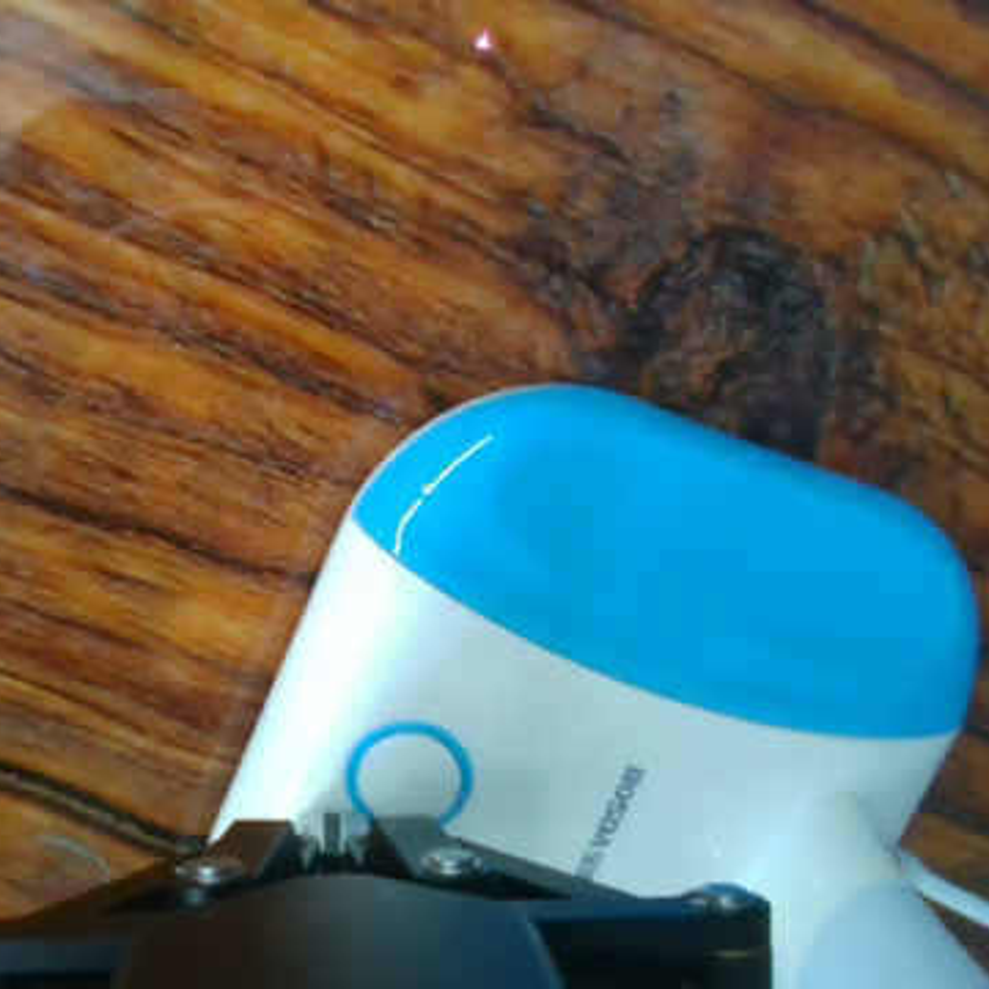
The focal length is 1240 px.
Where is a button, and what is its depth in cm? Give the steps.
Pixel: (410, 767)
Edges: (347, 763), (470, 777)
Size in the image = √((470 − 347)² + (777 − 763)²) = 124 px
Physical size ≈ 2.5 cm
Depth = focal length × physical size ÷ size in the image = 1240 × 2.5 ÷ 124 = 25.0 cm
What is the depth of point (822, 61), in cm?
24.9
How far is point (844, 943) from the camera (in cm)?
24.6
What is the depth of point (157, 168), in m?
0.233
